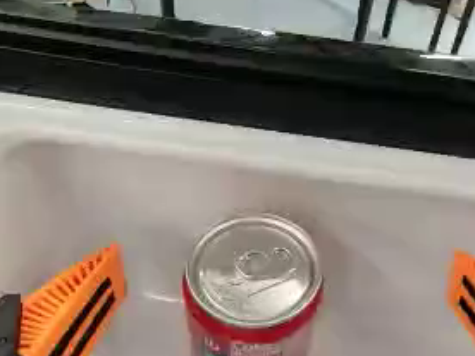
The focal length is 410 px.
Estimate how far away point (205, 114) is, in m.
0.15
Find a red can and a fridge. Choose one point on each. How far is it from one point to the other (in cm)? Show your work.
Red can: at (253, 272), depth ≈ 16.1 cm
Fridge: at (86, 135), depth ≈ 15.9 cm
Difference in the image plane ≈ 8.4 cm
Depth difference = 16.1 − 15.9 = 0.2 cm
Total distance = √(difference in the image plane² + depth difference²) = √(8.4² + 0.2²) = 8.4 cm
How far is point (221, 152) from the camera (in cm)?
15.7
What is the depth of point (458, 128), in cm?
14.5
